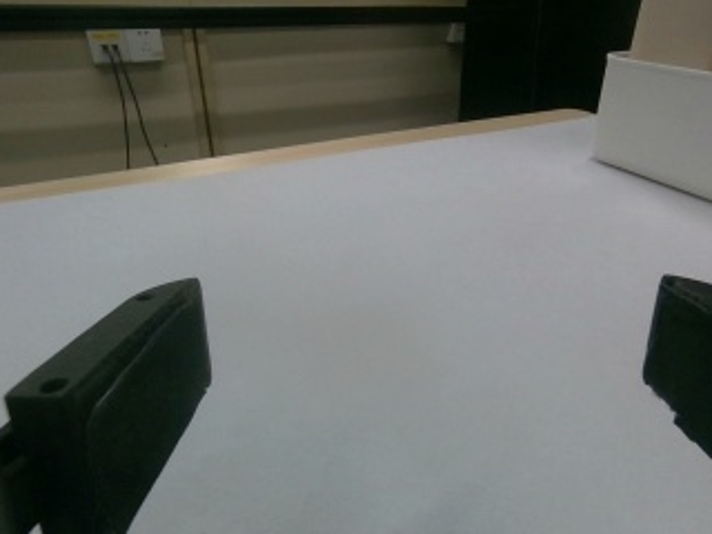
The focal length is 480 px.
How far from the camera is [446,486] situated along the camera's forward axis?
0.171 m

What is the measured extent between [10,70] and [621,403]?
145.2 cm

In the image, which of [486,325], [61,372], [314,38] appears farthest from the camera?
[314,38]

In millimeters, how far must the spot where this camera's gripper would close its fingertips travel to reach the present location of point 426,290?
162

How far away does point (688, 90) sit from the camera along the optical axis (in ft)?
1.183

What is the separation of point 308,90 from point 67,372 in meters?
1.627

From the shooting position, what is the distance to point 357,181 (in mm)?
398

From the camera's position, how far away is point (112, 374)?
0.069 metres

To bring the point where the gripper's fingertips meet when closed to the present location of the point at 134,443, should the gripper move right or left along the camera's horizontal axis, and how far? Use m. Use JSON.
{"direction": "left", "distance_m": 0.048}

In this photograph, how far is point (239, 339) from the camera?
0.237 meters

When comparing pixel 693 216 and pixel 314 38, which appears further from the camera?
pixel 314 38

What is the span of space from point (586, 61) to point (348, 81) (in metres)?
0.746

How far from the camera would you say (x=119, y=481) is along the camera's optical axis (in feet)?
0.228

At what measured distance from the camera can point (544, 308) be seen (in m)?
0.260

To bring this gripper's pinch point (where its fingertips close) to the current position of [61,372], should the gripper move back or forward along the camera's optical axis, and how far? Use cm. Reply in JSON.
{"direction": "back", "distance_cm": 4.7}

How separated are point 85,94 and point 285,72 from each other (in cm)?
56.1

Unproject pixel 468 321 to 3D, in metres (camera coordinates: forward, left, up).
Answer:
(0.250, -0.059, -0.028)

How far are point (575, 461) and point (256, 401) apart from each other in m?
0.128

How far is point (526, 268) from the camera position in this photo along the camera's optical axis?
0.961ft

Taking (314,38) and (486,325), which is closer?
(486,325)

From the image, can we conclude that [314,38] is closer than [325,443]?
No

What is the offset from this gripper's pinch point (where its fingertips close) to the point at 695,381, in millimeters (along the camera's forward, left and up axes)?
(-34, -43, -12)

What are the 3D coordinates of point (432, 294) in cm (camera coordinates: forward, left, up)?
(26.8, -4.3, -1.6)

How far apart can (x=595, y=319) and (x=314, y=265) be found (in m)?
0.161

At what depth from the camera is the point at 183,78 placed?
4.512ft

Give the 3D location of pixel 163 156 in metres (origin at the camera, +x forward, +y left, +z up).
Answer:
(1.450, 0.566, 0.325)

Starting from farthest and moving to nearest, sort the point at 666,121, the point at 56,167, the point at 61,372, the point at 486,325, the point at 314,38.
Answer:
the point at 314,38
the point at 56,167
the point at 666,121
the point at 486,325
the point at 61,372
